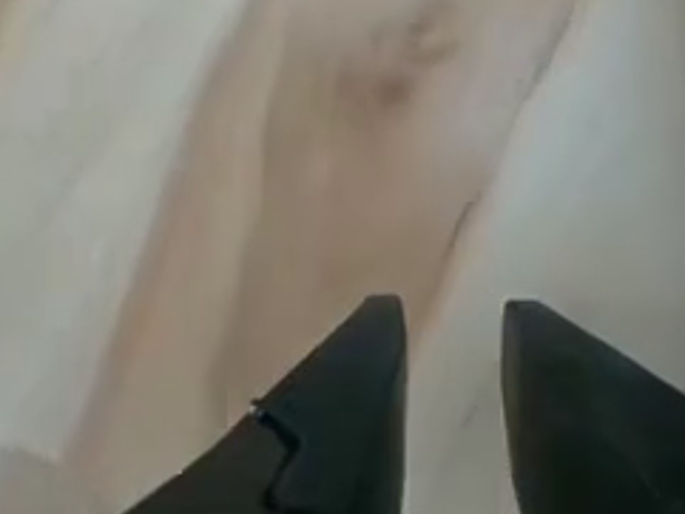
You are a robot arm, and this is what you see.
- Euclidean distance the surface at 603,89 to the surface at 248,305 (cm): 5.9
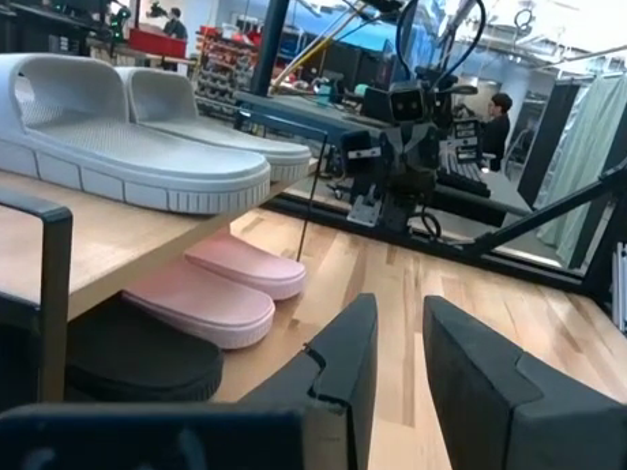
- Euclidean distance the surface at 609,49 to the surface at 563,27 (cm): 34.6
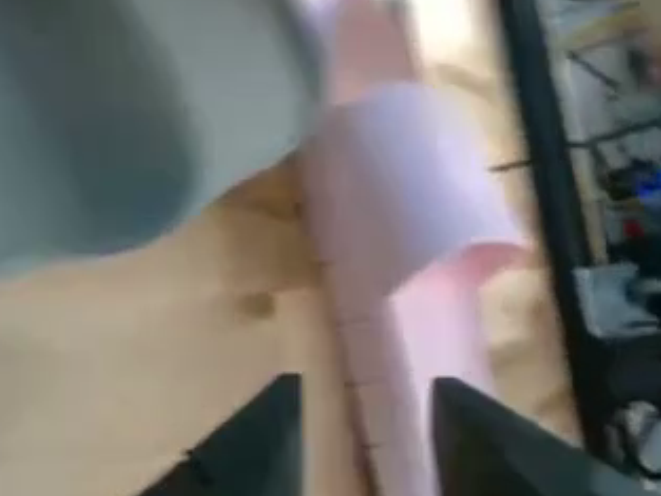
- Euclidean distance the surface at 459,374 to the surface at 560,330 (cm): 24.5
